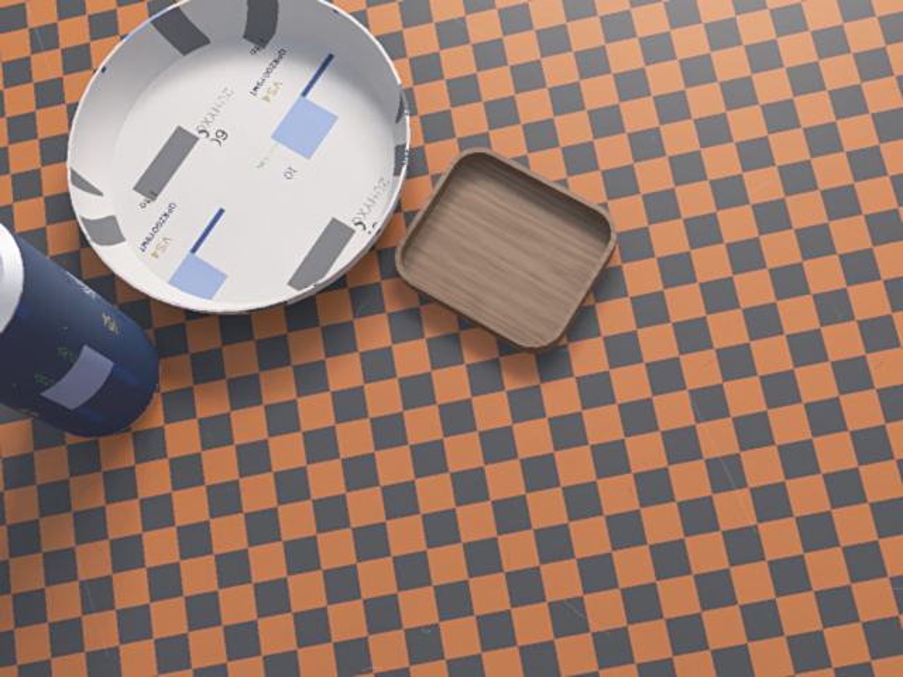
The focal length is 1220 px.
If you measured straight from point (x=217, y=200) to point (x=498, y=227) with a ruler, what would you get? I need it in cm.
12.1

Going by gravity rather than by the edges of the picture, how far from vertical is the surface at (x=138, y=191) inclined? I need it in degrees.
90

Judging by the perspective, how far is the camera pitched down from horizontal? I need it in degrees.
74

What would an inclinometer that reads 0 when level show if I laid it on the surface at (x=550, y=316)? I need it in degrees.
0

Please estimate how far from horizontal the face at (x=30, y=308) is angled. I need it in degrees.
90

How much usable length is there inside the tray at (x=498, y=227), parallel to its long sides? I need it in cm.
7.3

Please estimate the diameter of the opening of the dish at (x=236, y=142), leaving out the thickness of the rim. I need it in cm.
14.3

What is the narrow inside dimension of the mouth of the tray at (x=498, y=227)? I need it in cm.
6.2

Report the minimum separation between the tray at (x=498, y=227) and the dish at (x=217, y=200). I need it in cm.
0.8

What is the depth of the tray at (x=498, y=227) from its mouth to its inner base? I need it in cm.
0.9

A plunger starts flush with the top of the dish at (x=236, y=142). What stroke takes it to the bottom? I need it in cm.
2.3

